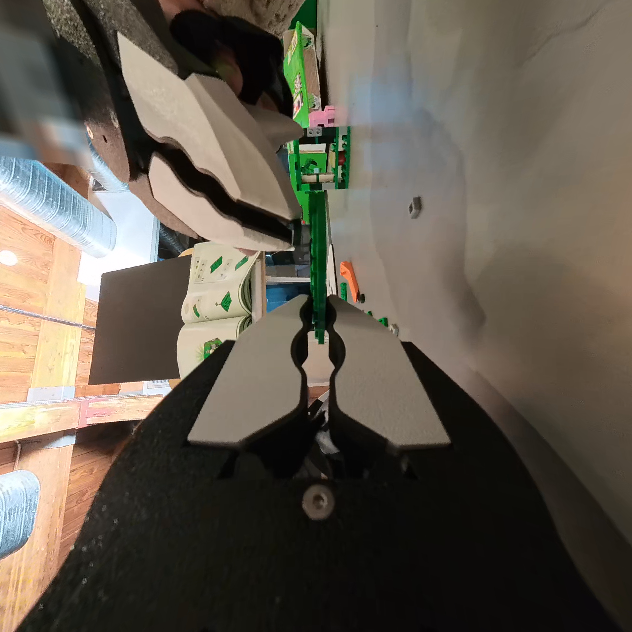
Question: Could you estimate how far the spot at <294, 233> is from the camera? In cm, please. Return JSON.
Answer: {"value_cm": 10.8}

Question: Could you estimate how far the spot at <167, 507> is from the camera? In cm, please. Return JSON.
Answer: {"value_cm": 4.9}

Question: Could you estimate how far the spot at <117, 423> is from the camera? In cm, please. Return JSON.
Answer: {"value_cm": 348.2}

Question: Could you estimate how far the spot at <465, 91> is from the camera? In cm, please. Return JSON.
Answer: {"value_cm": 9.6}

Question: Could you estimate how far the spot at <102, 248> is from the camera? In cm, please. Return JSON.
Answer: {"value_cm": 276.4}

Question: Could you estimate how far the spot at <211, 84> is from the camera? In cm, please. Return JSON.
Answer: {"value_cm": 9.3}

